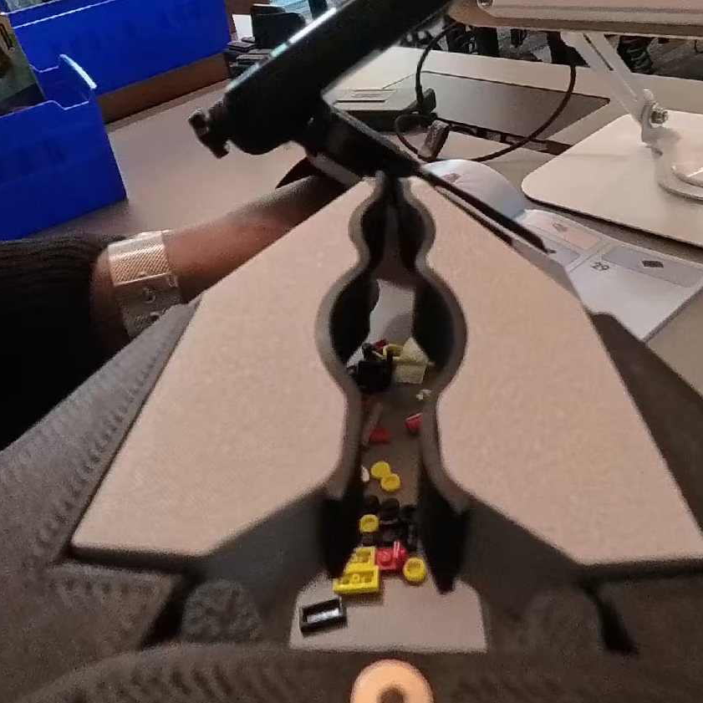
Ranking the point at (694, 466) and the point at (471, 48) by depth, the farther comes out as the point at (471, 48).
The actual distance between the point at (565, 507) and the point at (478, 606) is close to 18.6 centimeters.
The camera is separated from the point at (308, 666) by 5.8 centimeters.
